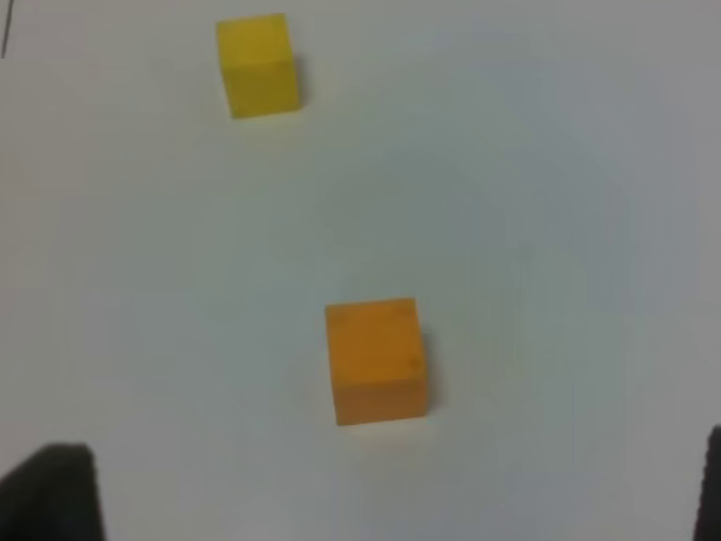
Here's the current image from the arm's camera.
Q: Would you say the spot at [717, 498] is behind the yellow cube seen at [259, 63], depth-wise, from the camera's view?
A: no
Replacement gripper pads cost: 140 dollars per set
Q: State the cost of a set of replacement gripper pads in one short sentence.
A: A set of replacement gripper pads costs 140 dollars.
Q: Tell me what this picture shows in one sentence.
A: Two brightly coloured blocks, one yellow and one orange, sit apart on a plain pale surface, with dark blurry shapes at the bottom corners.
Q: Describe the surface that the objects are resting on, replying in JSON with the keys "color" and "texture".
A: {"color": "light grey", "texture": "smooth"}
Q: depth from camera for the spot at [199, 518]
A: about 35.5cm
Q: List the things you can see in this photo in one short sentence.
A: There is a yellow cube, an orange cube, and dark gripper tips at the lower edges.
Q: how far away is the spot at [119, 198] from the camera in this shot
A: about 46.1cm
Q: how far away is the spot at [188, 460] from the camera in this shot
A: about 37.1cm
